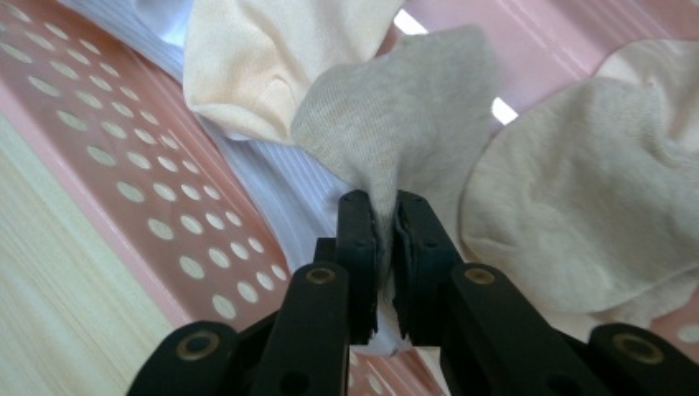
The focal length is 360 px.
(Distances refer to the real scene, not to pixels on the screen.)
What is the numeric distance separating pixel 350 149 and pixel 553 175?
82mm

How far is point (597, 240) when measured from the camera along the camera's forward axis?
123 mm

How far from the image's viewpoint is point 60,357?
19.3cm

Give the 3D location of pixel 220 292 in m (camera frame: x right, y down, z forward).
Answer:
(-0.039, 0.029, 0.110)

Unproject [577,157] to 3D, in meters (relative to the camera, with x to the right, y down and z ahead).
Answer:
(0.080, -0.014, 0.124)

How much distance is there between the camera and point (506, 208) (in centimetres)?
13.0

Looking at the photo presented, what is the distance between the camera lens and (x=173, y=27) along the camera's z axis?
0.166 metres

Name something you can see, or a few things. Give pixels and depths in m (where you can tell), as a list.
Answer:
- cream sock (254, 56): 0.147 m
- white ribbed cloth (272, 190): 0.168 m
- beige sock (569, 205): 0.129 m
- grey sock (404, 116)

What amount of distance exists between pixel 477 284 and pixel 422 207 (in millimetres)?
31

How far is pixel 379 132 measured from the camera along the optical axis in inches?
3.86

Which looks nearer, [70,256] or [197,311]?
[197,311]

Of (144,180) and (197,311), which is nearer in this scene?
(197,311)

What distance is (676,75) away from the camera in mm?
149

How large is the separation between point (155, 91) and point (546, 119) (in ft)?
0.593

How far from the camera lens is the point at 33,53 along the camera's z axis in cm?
12.3

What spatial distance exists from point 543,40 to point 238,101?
140 mm

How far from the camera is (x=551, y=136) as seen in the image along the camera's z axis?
13.6cm

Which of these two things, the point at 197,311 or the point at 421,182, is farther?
the point at 421,182
